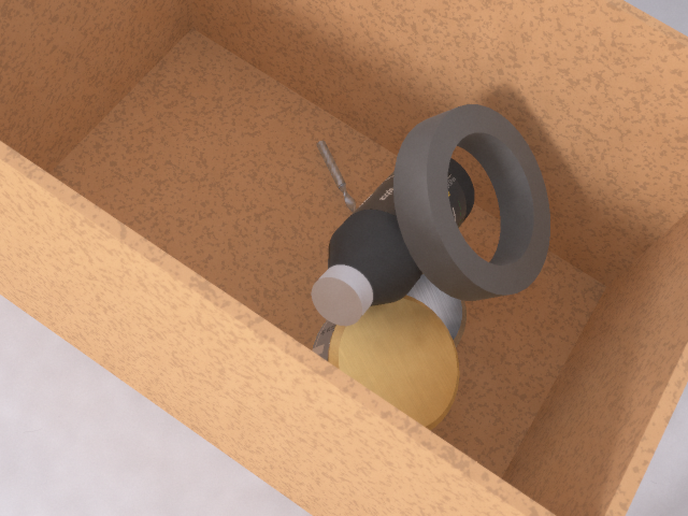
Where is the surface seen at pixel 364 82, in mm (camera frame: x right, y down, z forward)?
(14, -122, 608)

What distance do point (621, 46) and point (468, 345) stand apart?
0.222m

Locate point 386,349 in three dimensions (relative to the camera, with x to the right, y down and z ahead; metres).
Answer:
(0.024, 0.052, 0.498)

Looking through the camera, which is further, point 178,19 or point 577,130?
point 178,19

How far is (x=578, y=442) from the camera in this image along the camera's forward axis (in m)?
0.438

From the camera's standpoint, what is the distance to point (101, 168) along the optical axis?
60.8cm

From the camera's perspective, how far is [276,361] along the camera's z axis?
14.02 inches

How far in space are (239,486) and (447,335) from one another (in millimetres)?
157

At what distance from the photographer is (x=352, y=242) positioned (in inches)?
18.47

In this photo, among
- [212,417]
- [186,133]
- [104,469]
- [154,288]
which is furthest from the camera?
[186,133]

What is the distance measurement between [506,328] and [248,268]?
0.182 metres

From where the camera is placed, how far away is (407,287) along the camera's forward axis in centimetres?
48.0

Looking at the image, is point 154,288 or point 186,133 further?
point 186,133

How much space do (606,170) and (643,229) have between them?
0.052 metres

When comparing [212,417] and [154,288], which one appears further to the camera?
[212,417]

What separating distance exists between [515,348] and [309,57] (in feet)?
0.819

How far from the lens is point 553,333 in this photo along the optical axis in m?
0.610

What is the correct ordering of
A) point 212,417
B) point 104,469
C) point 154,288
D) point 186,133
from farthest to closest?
point 186,133
point 104,469
point 212,417
point 154,288

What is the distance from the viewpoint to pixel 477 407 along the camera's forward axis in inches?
22.73

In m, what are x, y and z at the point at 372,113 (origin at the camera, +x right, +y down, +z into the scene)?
(0.020, -0.104, 0.630)

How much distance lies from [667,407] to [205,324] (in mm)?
192

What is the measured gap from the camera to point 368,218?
0.476 metres

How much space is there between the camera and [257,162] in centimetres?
63.0
